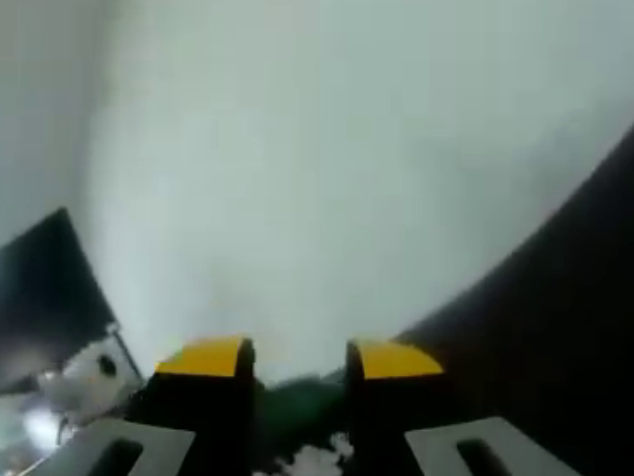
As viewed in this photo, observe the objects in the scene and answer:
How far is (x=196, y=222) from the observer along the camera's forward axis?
1.156 meters

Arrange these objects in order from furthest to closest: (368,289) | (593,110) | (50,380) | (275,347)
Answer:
(275,347) → (368,289) → (593,110) → (50,380)

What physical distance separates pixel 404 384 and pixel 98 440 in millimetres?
71

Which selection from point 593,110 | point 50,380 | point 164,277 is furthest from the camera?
point 164,277

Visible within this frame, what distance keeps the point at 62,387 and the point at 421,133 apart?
2.093 ft

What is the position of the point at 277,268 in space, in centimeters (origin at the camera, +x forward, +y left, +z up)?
(98.0, 10.5, -8.5)

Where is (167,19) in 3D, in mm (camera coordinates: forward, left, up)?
(940, 481, 684)

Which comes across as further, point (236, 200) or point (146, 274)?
point (146, 274)

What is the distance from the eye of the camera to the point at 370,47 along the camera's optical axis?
61.0 cm

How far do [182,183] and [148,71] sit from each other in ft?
1.396

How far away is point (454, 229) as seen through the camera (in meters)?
0.644

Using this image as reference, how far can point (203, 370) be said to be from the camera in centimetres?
7.8

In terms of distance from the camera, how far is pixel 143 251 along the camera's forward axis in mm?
1528

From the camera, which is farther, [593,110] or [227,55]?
[227,55]

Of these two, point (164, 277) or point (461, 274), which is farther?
point (164, 277)

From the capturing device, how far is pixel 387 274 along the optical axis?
77.0 cm

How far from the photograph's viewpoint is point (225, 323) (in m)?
1.258

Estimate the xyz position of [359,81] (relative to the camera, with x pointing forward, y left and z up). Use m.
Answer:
(0.651, -0.086, 0.298)

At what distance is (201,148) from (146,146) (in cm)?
36.3

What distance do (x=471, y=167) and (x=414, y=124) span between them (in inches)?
5.11

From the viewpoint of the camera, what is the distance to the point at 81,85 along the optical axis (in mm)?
1276

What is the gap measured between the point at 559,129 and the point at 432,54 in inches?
10.03

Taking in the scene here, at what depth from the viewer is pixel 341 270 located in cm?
84.6
